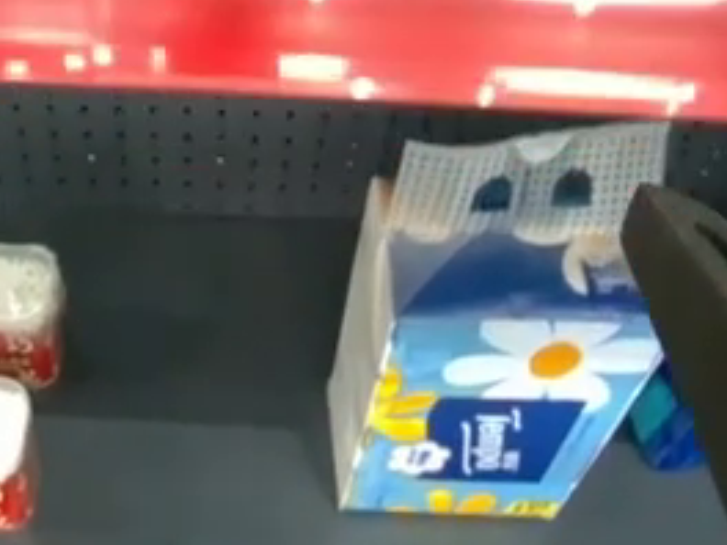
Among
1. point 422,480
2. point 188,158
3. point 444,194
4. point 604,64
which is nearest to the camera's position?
point 604,64

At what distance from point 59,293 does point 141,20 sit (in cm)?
37.2

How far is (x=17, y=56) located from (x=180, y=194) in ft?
1.59

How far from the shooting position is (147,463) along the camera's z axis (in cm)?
56.7

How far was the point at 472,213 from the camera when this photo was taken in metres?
0.45

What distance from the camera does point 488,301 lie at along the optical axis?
434 mm

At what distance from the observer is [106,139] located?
645mm

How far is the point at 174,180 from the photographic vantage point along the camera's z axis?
68.1 cm

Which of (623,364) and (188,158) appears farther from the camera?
(188,158)

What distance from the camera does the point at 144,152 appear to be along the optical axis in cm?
65.7

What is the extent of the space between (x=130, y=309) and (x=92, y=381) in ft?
0.21

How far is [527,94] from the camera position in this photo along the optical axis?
0.23 metres

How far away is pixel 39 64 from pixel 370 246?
0.922 feet

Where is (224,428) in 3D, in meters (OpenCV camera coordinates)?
(-0.093, 0.103, 0.593)

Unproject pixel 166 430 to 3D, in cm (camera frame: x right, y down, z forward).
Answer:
(-13.0, 10.5, 58.3)

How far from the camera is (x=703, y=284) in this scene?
0.378ft

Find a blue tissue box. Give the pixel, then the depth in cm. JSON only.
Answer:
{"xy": [499, 367], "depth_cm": 45.9}

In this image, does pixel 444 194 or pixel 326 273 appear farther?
pixel 326 273
